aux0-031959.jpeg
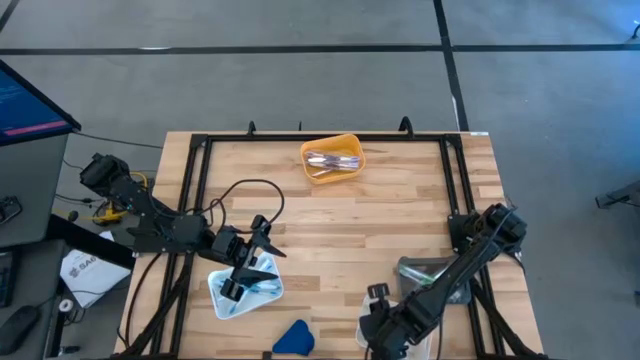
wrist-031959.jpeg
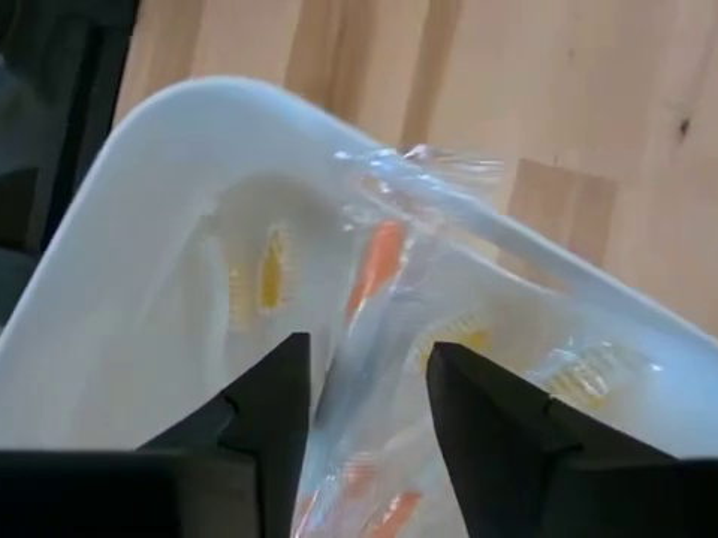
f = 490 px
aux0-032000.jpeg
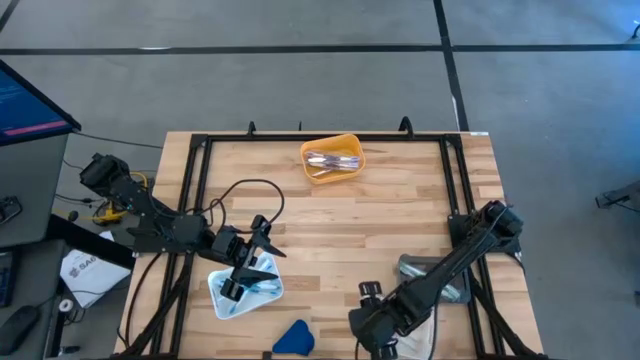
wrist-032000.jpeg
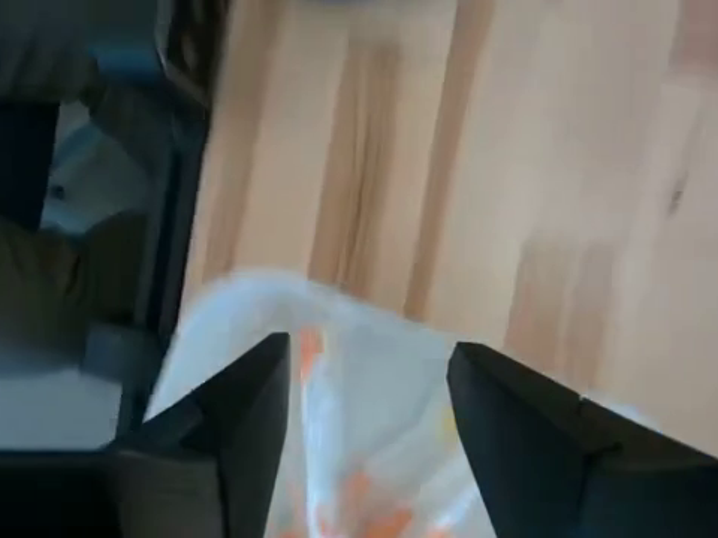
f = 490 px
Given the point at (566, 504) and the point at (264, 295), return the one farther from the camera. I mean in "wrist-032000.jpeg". the point at (264, 295)
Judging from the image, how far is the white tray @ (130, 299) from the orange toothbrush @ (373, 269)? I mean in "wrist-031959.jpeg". 3 inches
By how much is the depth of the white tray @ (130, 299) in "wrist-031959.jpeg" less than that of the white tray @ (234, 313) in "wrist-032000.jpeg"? 2 inches
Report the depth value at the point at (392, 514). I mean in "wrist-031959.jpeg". 7 inches
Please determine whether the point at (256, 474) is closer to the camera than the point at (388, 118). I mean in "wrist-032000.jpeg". yes
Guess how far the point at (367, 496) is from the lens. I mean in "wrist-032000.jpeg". 8 inches
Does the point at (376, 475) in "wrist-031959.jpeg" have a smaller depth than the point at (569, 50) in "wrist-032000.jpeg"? yes
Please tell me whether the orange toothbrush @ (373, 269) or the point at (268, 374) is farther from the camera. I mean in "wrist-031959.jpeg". the orange toothbrush @ (373, 269)
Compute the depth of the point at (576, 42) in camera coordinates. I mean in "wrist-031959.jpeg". 7 inches
